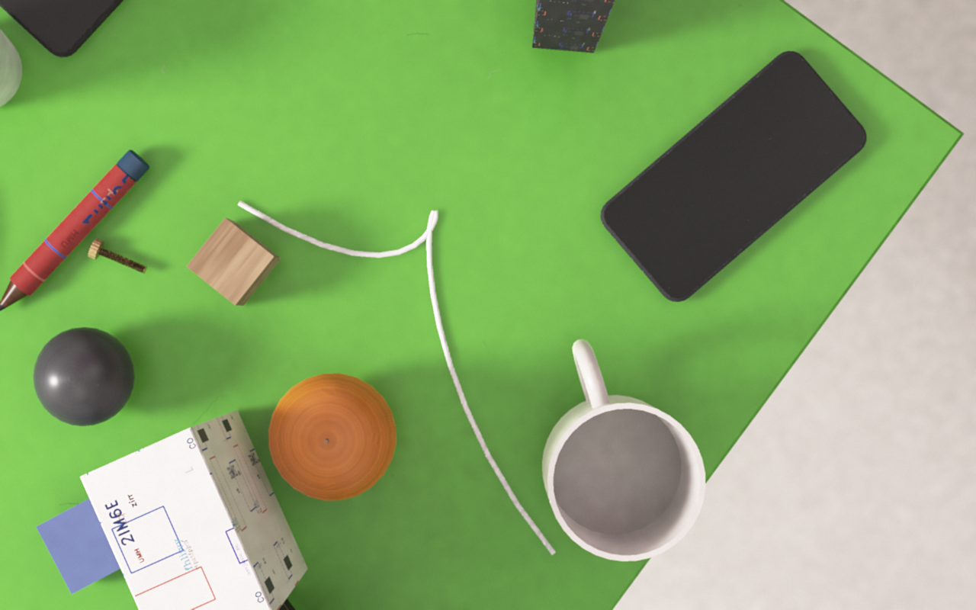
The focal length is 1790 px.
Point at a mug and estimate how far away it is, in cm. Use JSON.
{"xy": [621, 472], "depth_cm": 104.7}
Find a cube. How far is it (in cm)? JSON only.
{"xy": [233, 262], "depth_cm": 101.6}
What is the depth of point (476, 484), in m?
1.05
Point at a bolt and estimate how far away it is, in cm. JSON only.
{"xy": [100, 250], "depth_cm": 104.4}
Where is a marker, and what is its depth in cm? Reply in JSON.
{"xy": [75, 228], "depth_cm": 103.6}
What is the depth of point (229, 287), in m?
1.02
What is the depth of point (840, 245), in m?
1.05
